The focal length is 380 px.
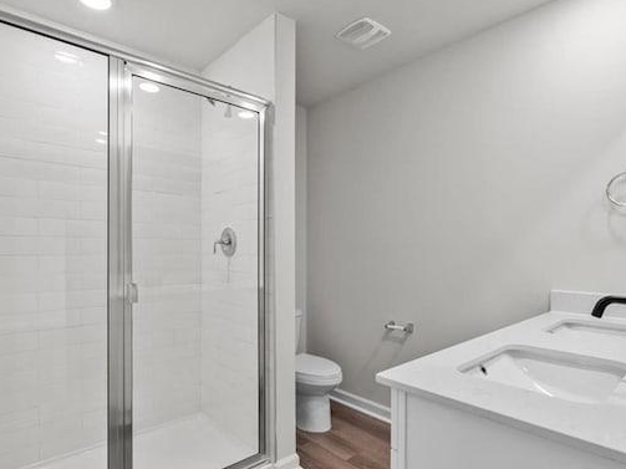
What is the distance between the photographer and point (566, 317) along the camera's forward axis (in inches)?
66.5

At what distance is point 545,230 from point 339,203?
1.38 metres

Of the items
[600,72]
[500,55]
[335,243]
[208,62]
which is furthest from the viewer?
[335,243]

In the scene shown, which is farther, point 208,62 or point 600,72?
point 208,62

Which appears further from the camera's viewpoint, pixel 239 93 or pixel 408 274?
pixel 408 274

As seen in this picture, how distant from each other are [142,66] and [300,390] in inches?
77.4

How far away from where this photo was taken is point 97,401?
1.92 metres

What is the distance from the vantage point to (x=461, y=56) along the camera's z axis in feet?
7.38

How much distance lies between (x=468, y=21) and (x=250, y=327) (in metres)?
1.99

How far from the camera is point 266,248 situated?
196cm

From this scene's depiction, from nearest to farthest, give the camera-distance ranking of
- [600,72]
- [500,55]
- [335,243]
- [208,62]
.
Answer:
1. [600,72]
2. [500,55]
3. [208,62]
4. [335,243]

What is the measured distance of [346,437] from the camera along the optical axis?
227 cm

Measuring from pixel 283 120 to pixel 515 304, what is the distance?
60.7 inches

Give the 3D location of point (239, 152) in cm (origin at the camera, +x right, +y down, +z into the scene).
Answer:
(-38, -42, 193)

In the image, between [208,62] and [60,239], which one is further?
[208,62]

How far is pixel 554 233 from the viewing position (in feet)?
6.15

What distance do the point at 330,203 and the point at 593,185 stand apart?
1.64 m

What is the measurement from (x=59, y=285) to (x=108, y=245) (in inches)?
27.5

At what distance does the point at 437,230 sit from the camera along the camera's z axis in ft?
7.60

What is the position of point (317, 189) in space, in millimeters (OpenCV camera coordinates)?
(32, -360, 3069)

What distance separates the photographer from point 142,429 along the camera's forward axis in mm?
1555

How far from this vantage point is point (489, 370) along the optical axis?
1147mm

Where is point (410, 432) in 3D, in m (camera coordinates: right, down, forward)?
(0.23, 0.48, 0.91)
